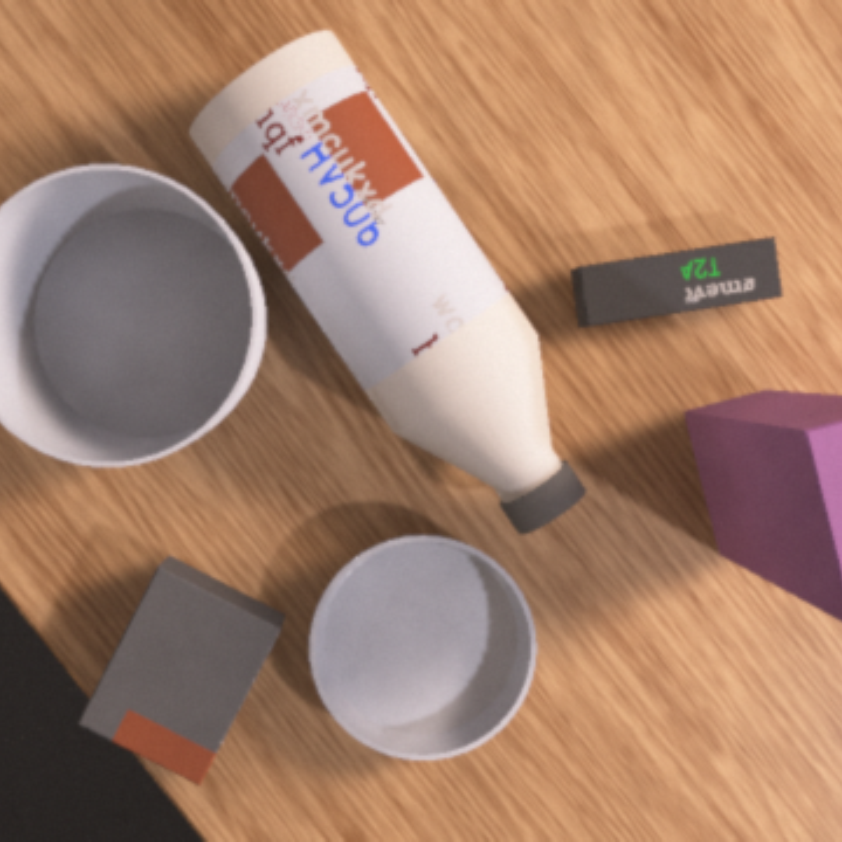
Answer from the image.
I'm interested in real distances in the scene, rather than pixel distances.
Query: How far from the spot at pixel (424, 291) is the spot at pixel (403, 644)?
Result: ~5.8 inches.
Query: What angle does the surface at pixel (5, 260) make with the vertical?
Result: ~2°.
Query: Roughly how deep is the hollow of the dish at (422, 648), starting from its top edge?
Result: ~0.6 inches.
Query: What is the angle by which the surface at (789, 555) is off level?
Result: ~90°.
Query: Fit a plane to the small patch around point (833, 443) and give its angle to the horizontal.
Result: ~0°.
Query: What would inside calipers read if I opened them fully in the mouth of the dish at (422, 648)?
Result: ~3.3 inches.
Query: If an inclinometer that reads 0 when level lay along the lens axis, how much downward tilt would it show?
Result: ~86°.
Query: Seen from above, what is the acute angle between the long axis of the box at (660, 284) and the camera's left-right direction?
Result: ~8°.
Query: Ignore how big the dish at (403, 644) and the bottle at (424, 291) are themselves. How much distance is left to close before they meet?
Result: ~0.6 inches.
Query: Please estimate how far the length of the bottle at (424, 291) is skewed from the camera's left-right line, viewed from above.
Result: ~56°.
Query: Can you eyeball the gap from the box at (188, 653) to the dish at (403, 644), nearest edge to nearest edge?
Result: ~0.4 inches.
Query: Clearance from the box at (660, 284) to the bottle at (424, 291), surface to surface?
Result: ~0.9 inches.
